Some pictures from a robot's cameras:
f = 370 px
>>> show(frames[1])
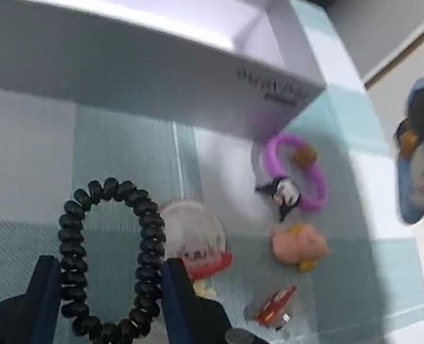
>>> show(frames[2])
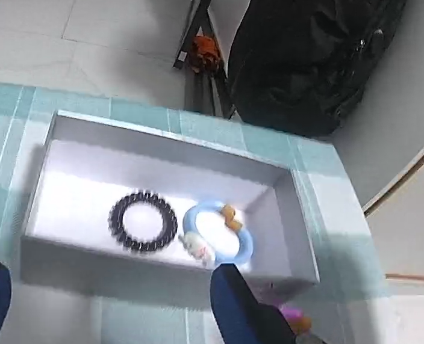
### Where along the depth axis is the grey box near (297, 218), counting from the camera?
263 millimetres.

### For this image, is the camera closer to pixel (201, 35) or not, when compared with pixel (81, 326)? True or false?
False.

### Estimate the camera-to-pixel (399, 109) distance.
512 millimetres.

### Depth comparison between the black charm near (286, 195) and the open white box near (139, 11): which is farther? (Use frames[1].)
The open white box.

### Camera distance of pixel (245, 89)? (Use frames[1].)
194 millimetres.

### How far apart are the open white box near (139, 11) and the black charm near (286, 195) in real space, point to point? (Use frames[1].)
159 millimetres.

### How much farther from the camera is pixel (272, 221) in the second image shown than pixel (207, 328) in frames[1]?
203 millimetres.

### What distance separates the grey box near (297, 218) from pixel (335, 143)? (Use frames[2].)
427 millimetres.

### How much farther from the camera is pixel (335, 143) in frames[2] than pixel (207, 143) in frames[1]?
428 millimetres.

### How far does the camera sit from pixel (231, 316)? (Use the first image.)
177 millimetres.

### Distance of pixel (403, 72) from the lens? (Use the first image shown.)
508 millimetres.

